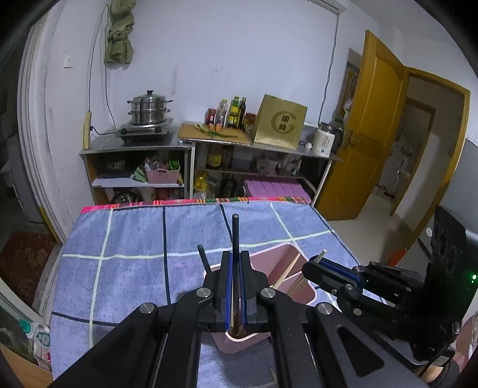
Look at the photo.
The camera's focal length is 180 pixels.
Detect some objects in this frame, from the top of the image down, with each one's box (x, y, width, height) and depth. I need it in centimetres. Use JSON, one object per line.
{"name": "gold cardboard box", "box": [251, 94, 56, 56], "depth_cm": 100.6}
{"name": "white plastic bottle", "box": [215, 99, 13, 28], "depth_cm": 127.6}
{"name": "gas stove", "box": [116, 118, 57, 24], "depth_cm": 87.4}
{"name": "white kettle", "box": [312, 123, 24, 35], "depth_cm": 111.9}
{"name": "wooden cutting board", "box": [177, 124, 75, 20], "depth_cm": 103.7}
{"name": "pink plastic basket", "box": [146, 169, 34, 15], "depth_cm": 106.4}
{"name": "pink storage basket", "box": [211, 243, 106, 111], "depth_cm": 28.3}

